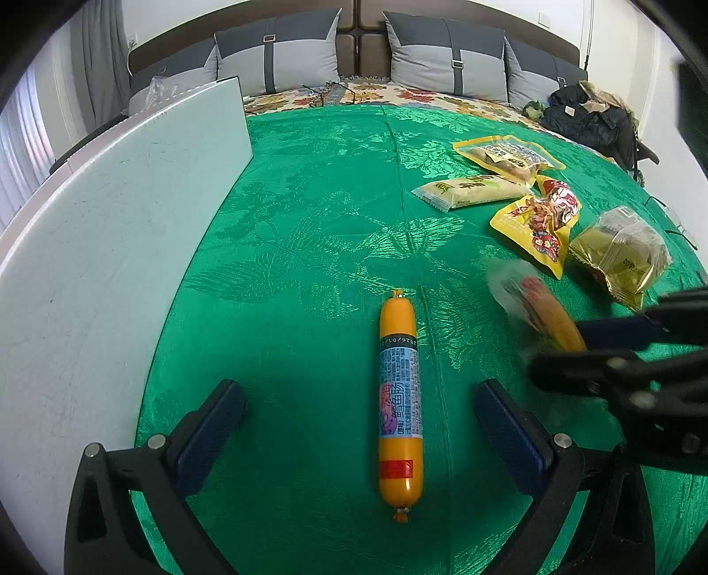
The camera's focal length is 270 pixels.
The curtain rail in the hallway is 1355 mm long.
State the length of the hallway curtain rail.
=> The hallway curtain rail is 1355 mm long.
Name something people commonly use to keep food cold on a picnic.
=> A cooler with ice packs
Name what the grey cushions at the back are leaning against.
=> A brown headboard
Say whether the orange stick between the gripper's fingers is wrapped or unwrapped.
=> Wrapped
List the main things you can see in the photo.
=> Snack packets, orange stick, green cloth, cushions, black grippers
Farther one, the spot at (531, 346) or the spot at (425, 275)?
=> the spot at (425, 275)
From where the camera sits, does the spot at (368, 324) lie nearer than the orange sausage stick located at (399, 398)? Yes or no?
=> no
